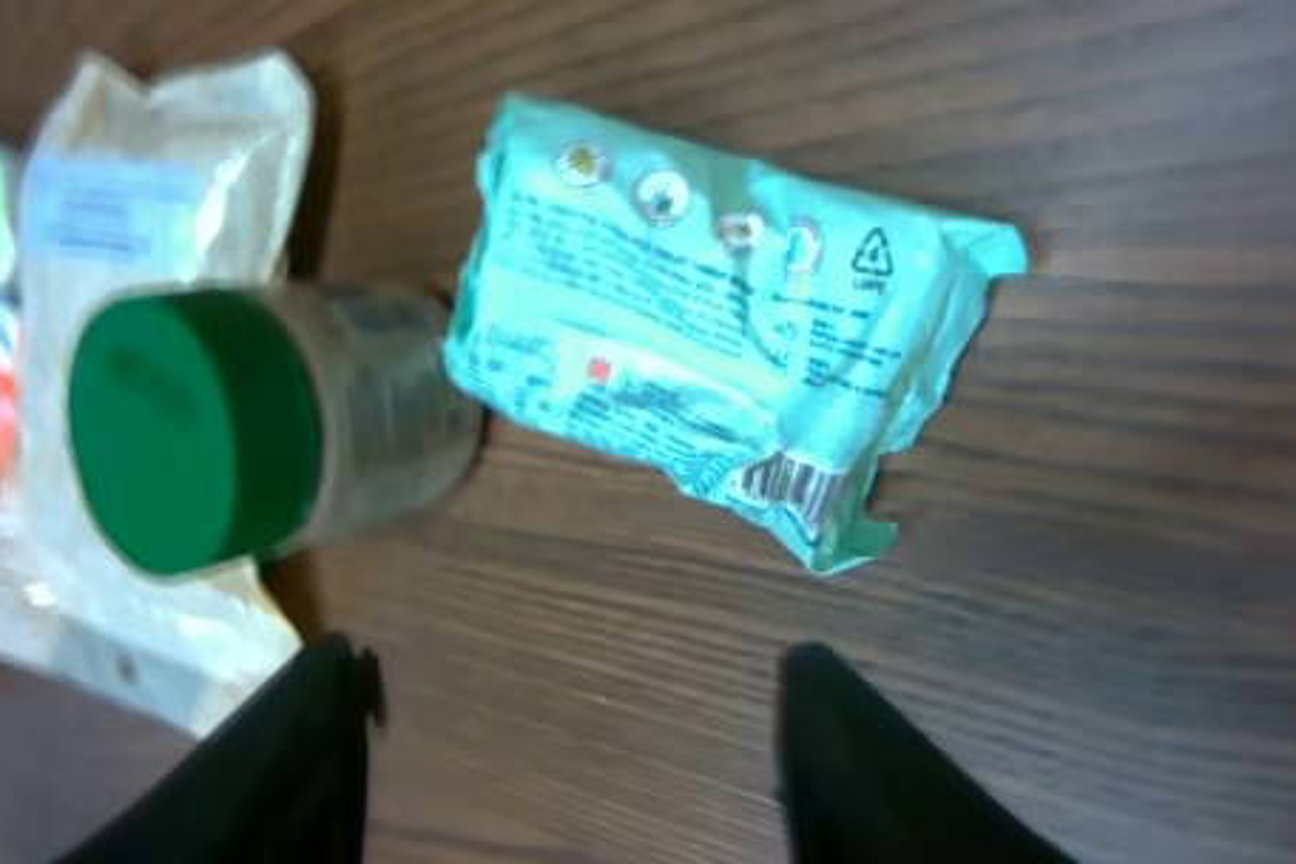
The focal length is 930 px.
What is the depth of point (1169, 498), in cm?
17.2
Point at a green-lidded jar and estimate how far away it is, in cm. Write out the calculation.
Location: (274, 424)
Edges: (258, 292), (290, 546)
Apparent size = sqrt((290 - 258)^2 + (546 - 292)^2) = 256 px
Actual size: about 5.8 cm
Distance from the camera = focal length * actual size / apparent size = 930 * 5.8 / 256 = 21.1 cm
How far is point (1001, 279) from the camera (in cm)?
18.4
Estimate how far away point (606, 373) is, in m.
0.21
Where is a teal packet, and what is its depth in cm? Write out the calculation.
Location: (723, 308)
Edges: (463, 276), (937, 404)
Apparent size = sqrt((937 - 463)^2 + (404 - 276)^2) = 491 px
Actual size: about 10.8 cm
Distance from the camera = focal length * actual size / apparent size = 930 * 10.8 / 491 = 20.5 cm
